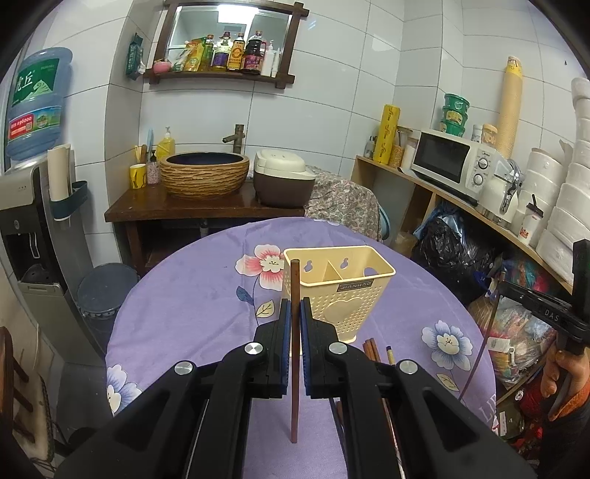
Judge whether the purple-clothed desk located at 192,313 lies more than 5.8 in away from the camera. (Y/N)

Y

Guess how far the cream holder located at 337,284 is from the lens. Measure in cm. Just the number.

25.3

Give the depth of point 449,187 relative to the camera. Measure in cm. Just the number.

82.7

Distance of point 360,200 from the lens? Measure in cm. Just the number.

94.5

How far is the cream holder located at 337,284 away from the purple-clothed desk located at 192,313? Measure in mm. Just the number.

257

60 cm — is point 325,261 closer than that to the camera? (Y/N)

Y

